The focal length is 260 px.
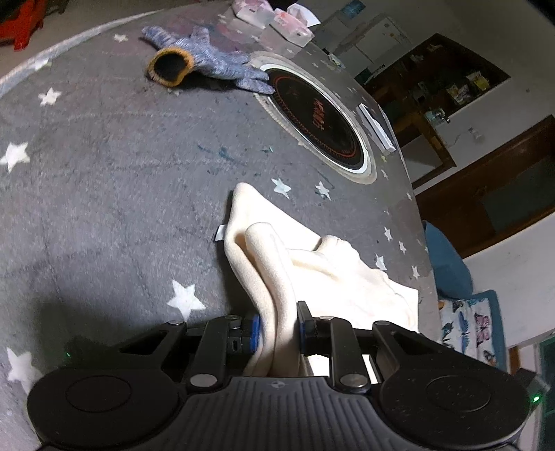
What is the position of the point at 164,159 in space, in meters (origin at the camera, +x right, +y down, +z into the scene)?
(-0.087, -0.064, 0.174)

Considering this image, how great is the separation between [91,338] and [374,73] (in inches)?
196.96

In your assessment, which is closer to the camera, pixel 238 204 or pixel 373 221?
pixel 238 204

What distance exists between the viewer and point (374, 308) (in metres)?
0.230

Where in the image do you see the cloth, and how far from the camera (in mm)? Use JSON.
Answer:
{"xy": [312, 271], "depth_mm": 197}

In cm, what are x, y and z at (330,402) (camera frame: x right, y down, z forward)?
(1.2, 3.8, 5.3)

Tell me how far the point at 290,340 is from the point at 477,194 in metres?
2.694

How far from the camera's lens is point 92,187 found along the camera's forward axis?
129 millimetres

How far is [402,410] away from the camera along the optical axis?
0.045 meters

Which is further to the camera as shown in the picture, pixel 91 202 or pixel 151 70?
pixel 151 70

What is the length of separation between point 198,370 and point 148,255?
10.0 centimetres

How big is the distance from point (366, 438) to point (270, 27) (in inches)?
31.54

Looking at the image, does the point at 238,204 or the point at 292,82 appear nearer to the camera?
the point at 238,204

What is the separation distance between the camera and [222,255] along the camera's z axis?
17.5 cm

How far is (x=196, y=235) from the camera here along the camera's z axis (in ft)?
0.553

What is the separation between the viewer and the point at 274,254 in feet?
0.479

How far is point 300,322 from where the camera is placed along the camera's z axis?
0.120 meters

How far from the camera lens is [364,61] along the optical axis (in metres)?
3.355
